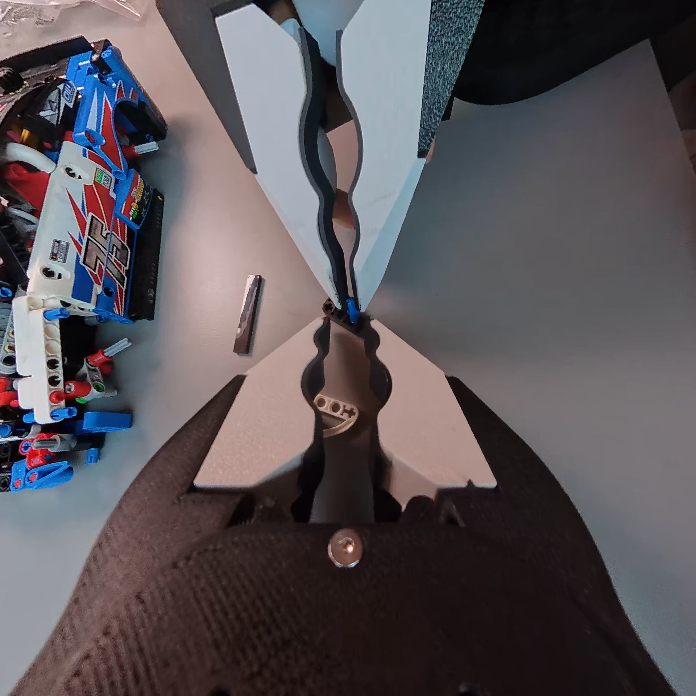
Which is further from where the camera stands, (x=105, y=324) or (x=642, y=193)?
(x=105, y=324)

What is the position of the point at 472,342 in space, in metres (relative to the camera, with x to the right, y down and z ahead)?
(0.062, -0.003, 0.145)

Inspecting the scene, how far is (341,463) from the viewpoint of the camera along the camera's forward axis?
140 mm

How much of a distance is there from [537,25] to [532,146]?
0.219ft

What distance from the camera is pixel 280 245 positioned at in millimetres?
181

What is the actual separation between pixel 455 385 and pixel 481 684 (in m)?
0.07

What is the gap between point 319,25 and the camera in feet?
0.33

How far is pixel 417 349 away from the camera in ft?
0.49

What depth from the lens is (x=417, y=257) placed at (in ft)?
0.53

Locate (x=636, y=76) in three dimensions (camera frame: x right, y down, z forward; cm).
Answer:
(16.8, -15.8, 17.0)

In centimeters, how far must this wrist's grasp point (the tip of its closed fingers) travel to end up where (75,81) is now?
23.0

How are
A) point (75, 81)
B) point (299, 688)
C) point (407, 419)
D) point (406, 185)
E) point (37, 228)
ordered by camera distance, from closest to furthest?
point (299, 688), point (407, 419), point (406, 185), point (37, 228), point (75, 81)

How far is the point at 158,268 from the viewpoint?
7.55 inches

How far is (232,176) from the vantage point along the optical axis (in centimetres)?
20.4

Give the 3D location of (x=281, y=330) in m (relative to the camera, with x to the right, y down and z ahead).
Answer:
(-0.037, -0.010, 0.165)

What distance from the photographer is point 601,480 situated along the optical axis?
120 millimetres

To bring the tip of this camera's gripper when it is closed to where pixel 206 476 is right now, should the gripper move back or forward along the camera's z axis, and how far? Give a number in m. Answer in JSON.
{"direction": "back", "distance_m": 0.087}

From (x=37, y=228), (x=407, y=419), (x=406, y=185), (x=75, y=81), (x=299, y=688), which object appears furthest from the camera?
(x=75, y=81)

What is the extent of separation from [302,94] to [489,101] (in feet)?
0.50

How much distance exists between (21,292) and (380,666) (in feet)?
0.72

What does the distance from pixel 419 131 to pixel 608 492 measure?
15.4 centimetres

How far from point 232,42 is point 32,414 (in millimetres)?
177

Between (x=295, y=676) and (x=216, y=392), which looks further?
(x=216, y=392)

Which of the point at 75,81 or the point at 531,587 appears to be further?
the point at 75,81

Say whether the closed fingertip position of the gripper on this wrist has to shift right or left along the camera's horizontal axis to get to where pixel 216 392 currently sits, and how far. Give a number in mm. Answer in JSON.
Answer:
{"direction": "left", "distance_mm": 73}

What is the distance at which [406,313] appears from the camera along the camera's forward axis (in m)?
0.15

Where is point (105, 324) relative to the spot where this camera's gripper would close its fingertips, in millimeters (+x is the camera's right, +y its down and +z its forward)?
(-154, 0, 33)
